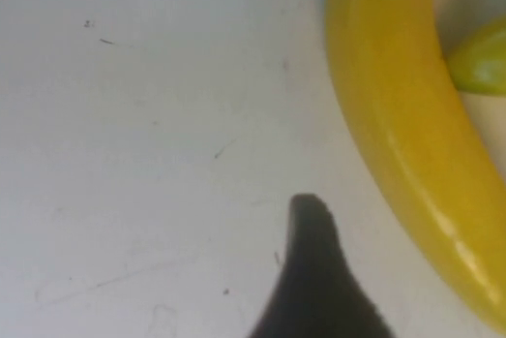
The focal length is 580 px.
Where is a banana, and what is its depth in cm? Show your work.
Position in the image: (484, 66)
Edge pixels: (483, 27), (483, 93)
Span in the image = 93 - 27 = 66 px
Real span ≈ 2.4 cm
Distance = focal length × real span / span in the image = 580 × 2.4 / 66 = 21.1 cm
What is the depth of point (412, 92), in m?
0.20
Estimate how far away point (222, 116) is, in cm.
24.2
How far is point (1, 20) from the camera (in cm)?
25.4
